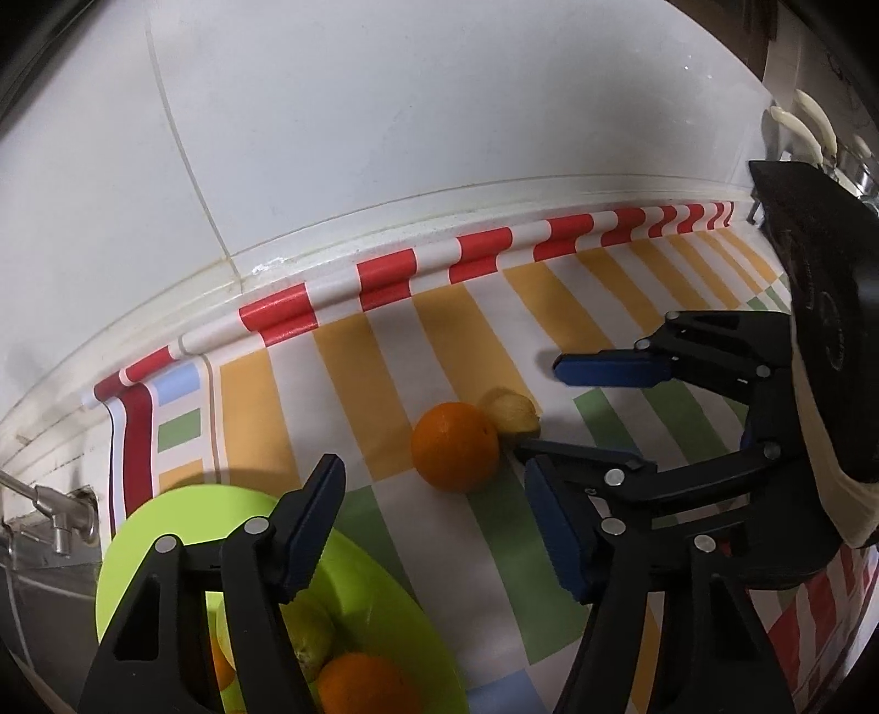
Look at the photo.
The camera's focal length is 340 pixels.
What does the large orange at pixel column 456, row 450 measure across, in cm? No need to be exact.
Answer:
Approximately 4 cm
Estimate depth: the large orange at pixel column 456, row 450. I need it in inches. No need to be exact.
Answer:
Approximately 5 in
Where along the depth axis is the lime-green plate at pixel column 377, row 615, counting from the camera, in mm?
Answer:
Approximately 111 mm
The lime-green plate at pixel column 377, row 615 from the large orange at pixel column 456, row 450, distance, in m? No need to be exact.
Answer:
Approximately 0.08 m
